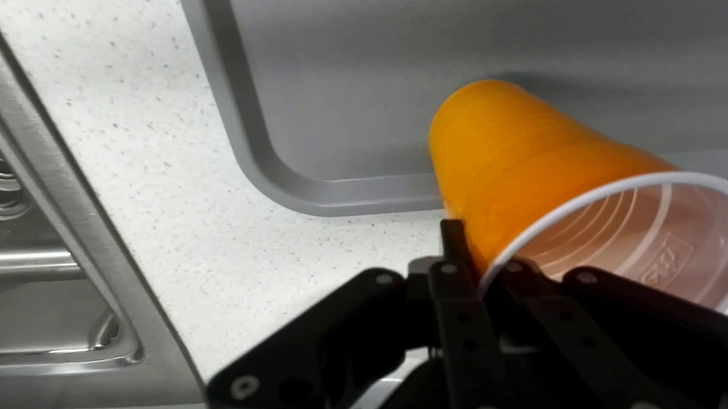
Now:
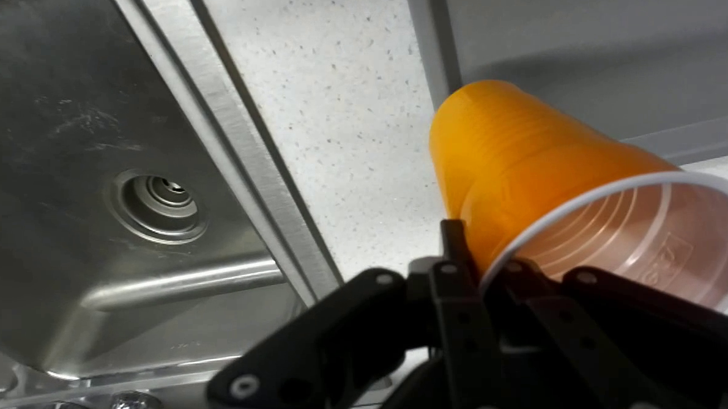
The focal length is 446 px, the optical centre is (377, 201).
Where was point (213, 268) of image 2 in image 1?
[35, 252]
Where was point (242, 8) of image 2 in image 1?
out of view
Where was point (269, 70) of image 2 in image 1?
[38, 34]
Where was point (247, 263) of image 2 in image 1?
[75, 251]
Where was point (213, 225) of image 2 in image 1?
[38, 206]
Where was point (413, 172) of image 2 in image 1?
[214, 174]
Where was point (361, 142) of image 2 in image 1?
[154, 132]
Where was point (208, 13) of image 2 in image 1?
out of view
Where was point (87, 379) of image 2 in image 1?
out of view
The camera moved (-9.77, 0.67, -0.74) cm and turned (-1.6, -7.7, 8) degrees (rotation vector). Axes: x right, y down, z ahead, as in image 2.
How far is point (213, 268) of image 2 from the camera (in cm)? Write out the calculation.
Same point in image 1: (35, 252)
Lens distortion: small
With the camera's turn undone = (35, 252) rotated by (1.6, 7.7, -8) degrees = (131, 275)
Parallax in x = 131 - 213 = -82 px
Pixels from centre = 131 - 377 = -246 px
Depth = (focal length * move right - pixels from centre * move ahead) / parallax = (446 * (-9.77) - (-246) * (-0.74)) / (-82) = (-4357.42 - 182.04) / (-82) = -4539.46 / (-82) = 55.4 cm
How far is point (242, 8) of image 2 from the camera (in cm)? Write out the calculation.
Same point in image 1: out of view, so can't triangulate
Depth ~ 25.3 cm
